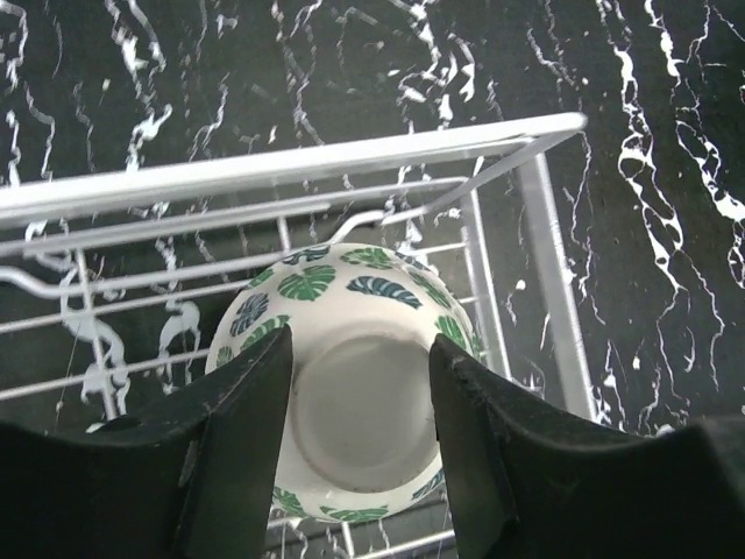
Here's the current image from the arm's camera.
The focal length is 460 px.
The distance from the fingertips to the leaf-patterned bowl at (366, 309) is 1.3 cm.
